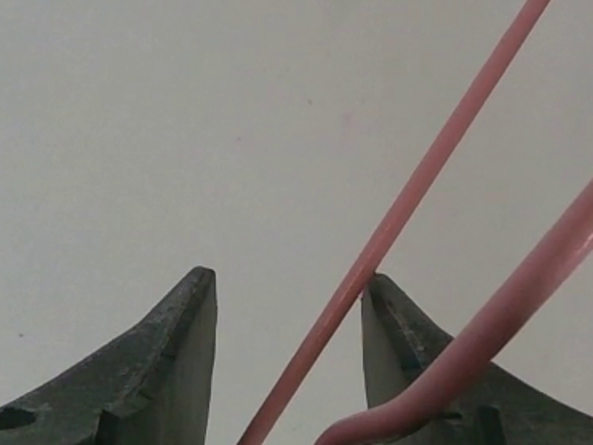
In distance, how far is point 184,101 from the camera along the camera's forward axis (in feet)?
0.90

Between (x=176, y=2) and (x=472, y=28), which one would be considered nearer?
(x=176, y=2)

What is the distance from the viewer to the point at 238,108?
278 millimetres

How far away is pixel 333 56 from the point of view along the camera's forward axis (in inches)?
11.10

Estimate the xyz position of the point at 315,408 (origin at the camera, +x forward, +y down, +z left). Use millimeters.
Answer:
(301, 80, -8)

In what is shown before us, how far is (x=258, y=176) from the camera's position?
28.3 cm

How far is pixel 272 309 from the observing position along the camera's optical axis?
0.957 ft

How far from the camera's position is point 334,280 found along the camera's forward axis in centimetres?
29.5

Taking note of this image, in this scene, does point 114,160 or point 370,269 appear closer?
point 114,160

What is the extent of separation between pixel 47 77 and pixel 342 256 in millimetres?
139

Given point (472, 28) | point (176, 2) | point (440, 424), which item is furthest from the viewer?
point (472, 28)

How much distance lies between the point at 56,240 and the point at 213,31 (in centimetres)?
10.3

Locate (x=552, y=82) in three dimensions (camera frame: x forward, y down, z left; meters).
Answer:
(0.300, -0.062, -0.112)

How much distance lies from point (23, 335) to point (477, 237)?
7.64 inches

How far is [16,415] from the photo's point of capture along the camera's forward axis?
0.248 feet

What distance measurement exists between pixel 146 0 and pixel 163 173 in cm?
6.8

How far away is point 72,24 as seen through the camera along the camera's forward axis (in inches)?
10.34

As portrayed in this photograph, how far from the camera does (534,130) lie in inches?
11.88

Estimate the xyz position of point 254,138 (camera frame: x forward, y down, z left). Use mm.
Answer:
(281, -34, 17)

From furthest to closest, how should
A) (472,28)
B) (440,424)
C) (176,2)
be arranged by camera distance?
(472,28) → (176,2) → (440,424)

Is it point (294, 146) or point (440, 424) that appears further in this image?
point (294, 146)

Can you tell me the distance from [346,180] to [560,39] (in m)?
0.11

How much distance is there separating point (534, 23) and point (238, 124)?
0.14m
